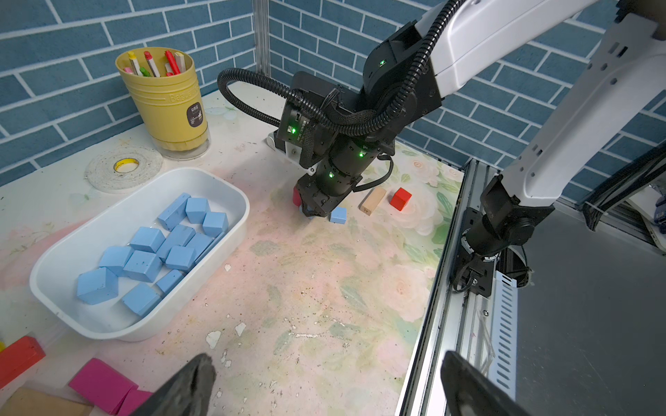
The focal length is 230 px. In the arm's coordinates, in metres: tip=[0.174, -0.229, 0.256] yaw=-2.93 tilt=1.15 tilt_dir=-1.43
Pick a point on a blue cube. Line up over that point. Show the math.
Blue cube: at (98, 282)
Going straight down, the gripper lands at: (294, 399)
Offset right in the image ≈ -0.260 m
Offset up in the image ≈ 0.112 m
Image right, in the arm's axes = (cos(yaw), sin(yaw)) = (cos(-2.93), sin(-2.93)) = (-0.978, -0.210)
Image up, in the arm's axes = (-sin(yaw), cos(yaw)) = (0.210, -0.978)
Move = offset right * image right + offset up * image up = -0.260 * (-0.978, -0.210) + 0.112 * (0.210, -0.978) = (0.278, -0.055) m
New position = tip + move = (0.174, -0.229) + (0.278, -0.055) = (0.452, -0.284) m
Length of the move = sqrt(0.278^2 + (-0.055)^2) = 0.283 m
Lined up already (within 0.02 m)? 0.283 >= 0.02, so no
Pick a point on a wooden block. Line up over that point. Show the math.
Wooden block: at (373, 198)
Going straight down, the gripper lands at: (294, 399)
Offset right in the image ≈ 0.142 m
Offset up in the image ≈ 0.327 m
Image right, in the arm's axes = (cos(yaw), sin(yaw)) = (cos(-2.93), sin(-2.93)) = (-0.978, -0.210)
Image up, in the arm's axes = (-sin(yaw), cos(yaw)) = (0.210, -0.978)
Move = offset right * image right + offset up * image up = 0.142 * (-0.978, -0.210) + 0.327 * (0.210, -0.978) = (-0.070, -0.350) m
New position = tip + move = (0.174, -0.229) + (-0.070, -0.350) = (0.104, -0.579) m
Length of the move = sqrt((-0.070)^2 + (-0.350)^2) = 0.357 m
Lined up already (within 0.02 m)? 0.357 >= 0.02, so no
